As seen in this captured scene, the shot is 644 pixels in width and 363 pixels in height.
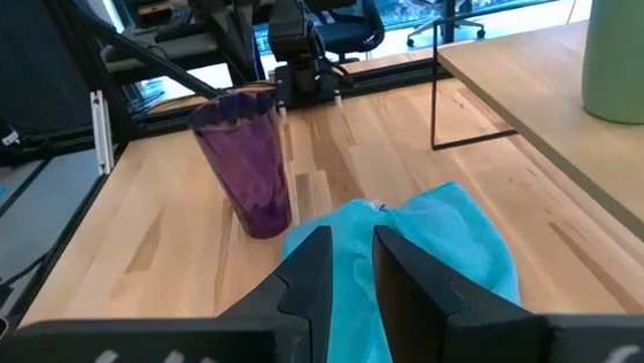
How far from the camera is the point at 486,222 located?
391 millimetres

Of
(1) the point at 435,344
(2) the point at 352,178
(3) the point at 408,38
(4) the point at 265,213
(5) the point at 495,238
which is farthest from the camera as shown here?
(3) the point at 408,38

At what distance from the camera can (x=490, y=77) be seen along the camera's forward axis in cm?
36.8

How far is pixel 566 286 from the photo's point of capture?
1.099 feet

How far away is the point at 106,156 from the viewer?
64.2cm

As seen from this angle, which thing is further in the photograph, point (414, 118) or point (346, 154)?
point (414, 118)

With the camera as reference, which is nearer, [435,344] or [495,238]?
[435,344]

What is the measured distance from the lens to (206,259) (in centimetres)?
43.5

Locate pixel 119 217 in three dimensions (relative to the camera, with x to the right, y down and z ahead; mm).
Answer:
(-286, 51, 524)

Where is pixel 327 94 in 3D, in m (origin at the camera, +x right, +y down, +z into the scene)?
(0.011, -0.164, 0.700)

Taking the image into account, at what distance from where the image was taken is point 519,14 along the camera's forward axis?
3.394 meters

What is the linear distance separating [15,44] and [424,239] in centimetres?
286.4

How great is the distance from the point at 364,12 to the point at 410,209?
2445 mm

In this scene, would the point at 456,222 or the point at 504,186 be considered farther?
the point at 504,186

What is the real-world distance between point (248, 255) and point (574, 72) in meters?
0.383

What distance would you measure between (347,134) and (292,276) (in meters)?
0.545

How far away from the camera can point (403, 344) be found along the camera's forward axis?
79 millimetres

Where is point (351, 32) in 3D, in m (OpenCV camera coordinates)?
(0.199, -0.991, 2.460)

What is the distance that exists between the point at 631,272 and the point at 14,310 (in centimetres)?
62.8

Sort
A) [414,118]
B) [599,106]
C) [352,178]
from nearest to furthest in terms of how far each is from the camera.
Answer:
1. [599,106]
2. [352,178]
3. [414,118]

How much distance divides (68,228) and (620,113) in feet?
2.092

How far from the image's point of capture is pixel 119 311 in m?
0.391

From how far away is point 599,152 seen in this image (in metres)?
0.253
